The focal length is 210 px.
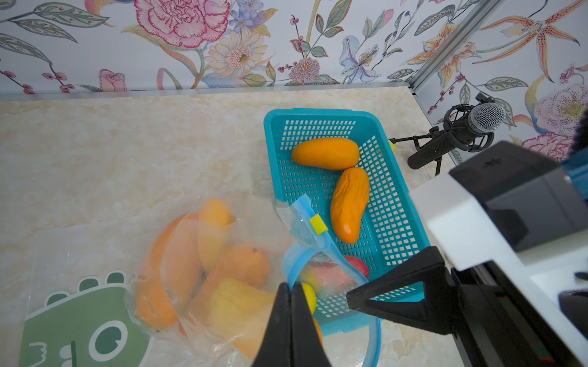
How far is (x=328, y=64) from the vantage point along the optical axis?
22.99 inches

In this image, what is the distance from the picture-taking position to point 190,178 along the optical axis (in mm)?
403

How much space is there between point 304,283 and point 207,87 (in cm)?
50.2

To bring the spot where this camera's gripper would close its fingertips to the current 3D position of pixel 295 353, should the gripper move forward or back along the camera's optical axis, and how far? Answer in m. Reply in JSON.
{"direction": "back", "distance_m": 0.035}

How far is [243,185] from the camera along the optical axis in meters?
0.427

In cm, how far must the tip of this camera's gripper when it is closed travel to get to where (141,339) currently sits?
33.8

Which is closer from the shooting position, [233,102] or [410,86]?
[233,102]

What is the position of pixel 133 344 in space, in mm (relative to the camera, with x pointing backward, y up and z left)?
(-292, -221, 223)

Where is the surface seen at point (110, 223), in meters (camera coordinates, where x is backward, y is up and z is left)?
(-0.340, -0.070, 0.298)

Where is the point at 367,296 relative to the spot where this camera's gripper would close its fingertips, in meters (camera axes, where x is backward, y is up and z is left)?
(-0.069, -0.038, -0.061)

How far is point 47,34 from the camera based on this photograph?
334 millimetres

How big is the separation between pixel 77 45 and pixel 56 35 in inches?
1.00

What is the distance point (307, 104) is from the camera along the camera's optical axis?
0.563m

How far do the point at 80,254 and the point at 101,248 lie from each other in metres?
0.026

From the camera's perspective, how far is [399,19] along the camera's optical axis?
531 mm

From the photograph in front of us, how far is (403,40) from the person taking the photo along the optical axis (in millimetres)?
594

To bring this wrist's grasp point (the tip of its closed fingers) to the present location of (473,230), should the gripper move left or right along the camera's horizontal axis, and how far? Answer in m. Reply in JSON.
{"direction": "right", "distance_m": 0.084}

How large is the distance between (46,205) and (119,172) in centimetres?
10.4

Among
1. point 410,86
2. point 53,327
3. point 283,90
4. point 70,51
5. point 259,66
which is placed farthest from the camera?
point 410,86

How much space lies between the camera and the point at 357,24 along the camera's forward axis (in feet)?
1.652

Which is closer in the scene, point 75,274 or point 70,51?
point 75,274

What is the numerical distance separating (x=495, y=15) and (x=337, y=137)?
56.5 centimetres

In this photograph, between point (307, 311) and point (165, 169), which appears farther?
point (165, 169)

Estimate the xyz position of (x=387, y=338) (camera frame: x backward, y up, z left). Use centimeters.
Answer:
(-38.6, -28.2, -18.0)

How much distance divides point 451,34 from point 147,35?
32.25 inches

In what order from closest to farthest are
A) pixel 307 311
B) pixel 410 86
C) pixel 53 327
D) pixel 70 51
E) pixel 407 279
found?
pixel 307 311 < pixel 407 279 < pixel 53 327 < pixel 70 51 < pixel 410 86

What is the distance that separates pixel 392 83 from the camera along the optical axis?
0.750m
